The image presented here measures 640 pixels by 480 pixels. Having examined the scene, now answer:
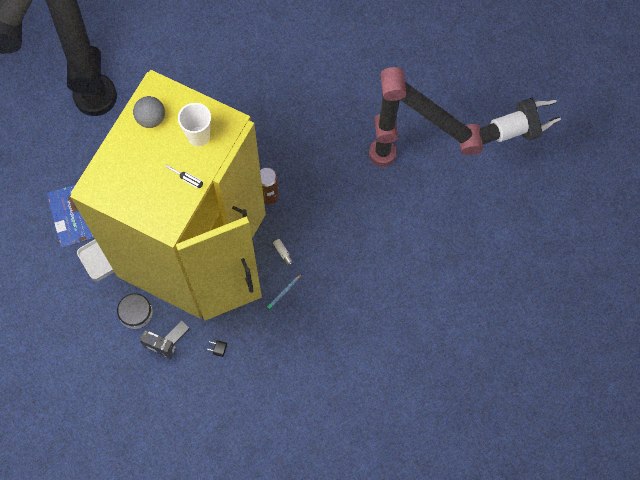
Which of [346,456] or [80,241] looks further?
[80,241]

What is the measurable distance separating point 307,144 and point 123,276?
601 millimetres

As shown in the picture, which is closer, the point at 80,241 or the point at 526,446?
the point at 526,446

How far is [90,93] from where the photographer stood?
9.145 feet

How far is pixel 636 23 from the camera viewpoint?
2965 millimetres

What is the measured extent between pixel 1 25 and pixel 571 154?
1479 mm

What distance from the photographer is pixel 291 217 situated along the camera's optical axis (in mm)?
2769

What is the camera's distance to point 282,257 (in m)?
2.718

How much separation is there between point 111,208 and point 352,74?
0.972 meters

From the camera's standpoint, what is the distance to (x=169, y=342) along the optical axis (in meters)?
2.579

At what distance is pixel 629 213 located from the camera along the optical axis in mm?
2777

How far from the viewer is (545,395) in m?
2.617

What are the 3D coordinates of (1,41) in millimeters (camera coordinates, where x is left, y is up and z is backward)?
(702, 438, -2342)

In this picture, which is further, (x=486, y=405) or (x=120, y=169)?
(x=486, y=405)

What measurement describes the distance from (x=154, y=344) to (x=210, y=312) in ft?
0.521

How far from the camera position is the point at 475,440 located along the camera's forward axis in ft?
8.462

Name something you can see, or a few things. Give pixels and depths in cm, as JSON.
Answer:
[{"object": "can", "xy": [269, 185], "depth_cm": 265.7}, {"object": "box", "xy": [157, 344], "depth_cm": 257.7}]

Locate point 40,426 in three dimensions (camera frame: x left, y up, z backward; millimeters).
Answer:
(680, -454, -2586)
